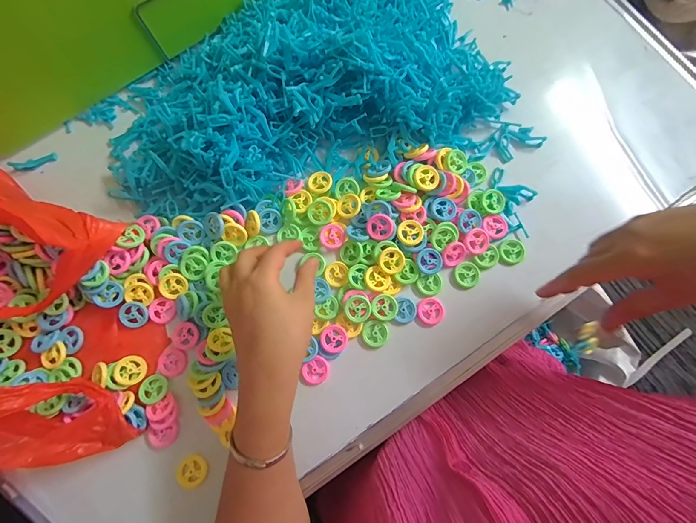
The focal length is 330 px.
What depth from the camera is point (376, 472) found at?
0.325 meters

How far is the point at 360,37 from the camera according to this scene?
35.7cm

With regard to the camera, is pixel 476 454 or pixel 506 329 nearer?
pixel 476 454

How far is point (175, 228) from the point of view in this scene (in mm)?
380

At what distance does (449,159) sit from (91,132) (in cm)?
45.3

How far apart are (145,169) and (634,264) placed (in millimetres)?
489

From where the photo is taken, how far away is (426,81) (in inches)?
15.69

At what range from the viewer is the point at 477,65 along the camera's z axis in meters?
0.427

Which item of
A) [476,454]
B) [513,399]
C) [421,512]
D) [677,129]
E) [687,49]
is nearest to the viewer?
[421,512]

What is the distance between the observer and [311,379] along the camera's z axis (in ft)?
1.182

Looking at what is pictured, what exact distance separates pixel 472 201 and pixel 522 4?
12.61 inches

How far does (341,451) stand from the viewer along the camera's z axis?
13.80 inches

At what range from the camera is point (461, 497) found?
27.0 centimetres

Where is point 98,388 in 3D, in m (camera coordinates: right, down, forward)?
(-0.246, 0.125, 0.330)

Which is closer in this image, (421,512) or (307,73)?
(421,512)

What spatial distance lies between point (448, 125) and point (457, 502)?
15.19 inches

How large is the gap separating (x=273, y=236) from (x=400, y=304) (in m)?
0.168

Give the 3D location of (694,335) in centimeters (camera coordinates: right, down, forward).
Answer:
(88.0, 18.7, 85.0)

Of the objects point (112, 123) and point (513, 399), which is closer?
point (513, 399)

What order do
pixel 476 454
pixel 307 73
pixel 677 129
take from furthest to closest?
pixel 677 129, pixel 307 73, pixel 476 454

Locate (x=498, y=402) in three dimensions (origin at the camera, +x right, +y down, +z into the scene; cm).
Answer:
(15.7, 14.8, 35.0)

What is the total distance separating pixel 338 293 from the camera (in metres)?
0.379

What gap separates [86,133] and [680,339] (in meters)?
1.307
